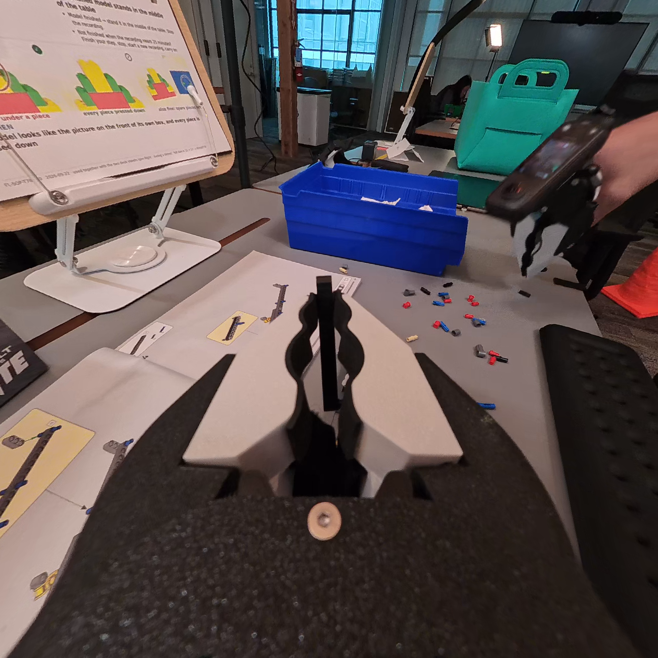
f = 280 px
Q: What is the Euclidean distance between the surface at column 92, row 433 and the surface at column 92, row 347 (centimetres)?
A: around 11.8 centimetres
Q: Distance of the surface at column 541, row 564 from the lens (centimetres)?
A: around 4.8 centimetres
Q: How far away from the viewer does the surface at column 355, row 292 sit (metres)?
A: around 0.405 metres
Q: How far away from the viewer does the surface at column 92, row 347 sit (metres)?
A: around 0.294 metres
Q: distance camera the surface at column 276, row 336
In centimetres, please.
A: around 10.5 centimetres
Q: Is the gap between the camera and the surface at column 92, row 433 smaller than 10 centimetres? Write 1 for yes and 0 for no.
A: 0
